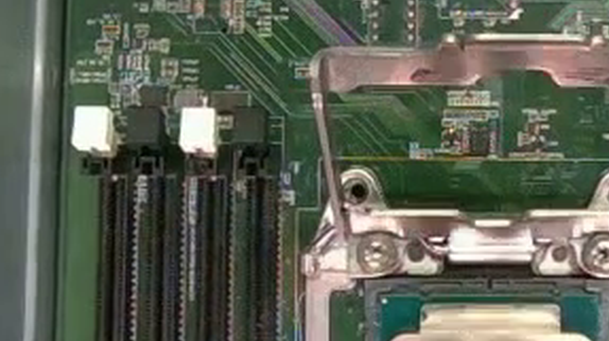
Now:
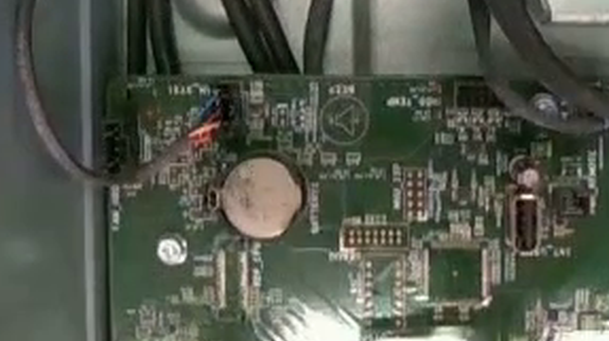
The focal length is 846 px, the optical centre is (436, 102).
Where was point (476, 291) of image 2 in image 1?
[504, 1]
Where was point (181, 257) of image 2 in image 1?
out of view
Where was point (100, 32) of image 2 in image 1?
out of view
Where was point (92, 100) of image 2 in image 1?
out of view
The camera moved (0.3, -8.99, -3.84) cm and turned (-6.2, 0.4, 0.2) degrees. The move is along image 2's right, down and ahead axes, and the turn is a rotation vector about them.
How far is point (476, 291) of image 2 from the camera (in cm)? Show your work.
Match in image 1: (504, 1)
Lens distortion: small
With the camera's turn undone = (504, 1) rotated by (6.2, -0.4, -0.2) degrees = (499, -94)
Shift in y = -94 - 291 = -385 px
Pixels from centre = -94 - 102 = -196 px
Depth = (focal length × move down - pixels from centre × move ahead) / shift = (846 × (-8.99) - (-196) × (-3.84)) / (-385) = (-7605.54 - 752.64) / (-385) = -8358.18 / (-385) = 21.7 cm
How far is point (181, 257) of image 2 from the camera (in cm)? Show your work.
Match in image 1: out of view, so can't triangulate
Depth by eye ≈ 21.3 cm
